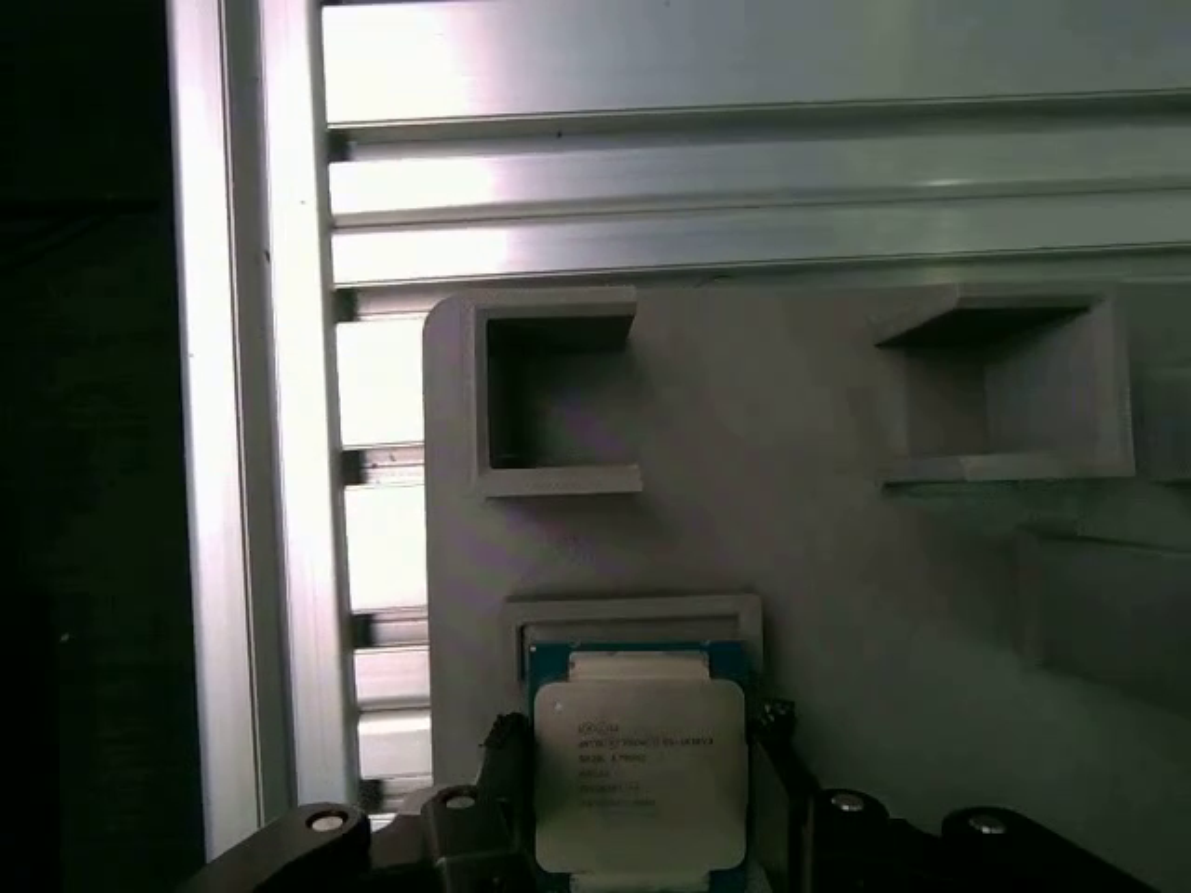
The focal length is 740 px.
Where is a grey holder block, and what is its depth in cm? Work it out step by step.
Pixel: (1015, 376)
Edge pixels: (904, 385), (1127, 379)
Span in the image = sqrt((1127 - 904)^2 + (385 - 379)^2) = 223 px
True span ≈ 4.7 cm
Depth = focal length * true span / span in the image = 740 * 4.7 / 223 = 15.6 cm
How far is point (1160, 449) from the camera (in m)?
0.18
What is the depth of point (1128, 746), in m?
0.18
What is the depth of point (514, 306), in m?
0.14
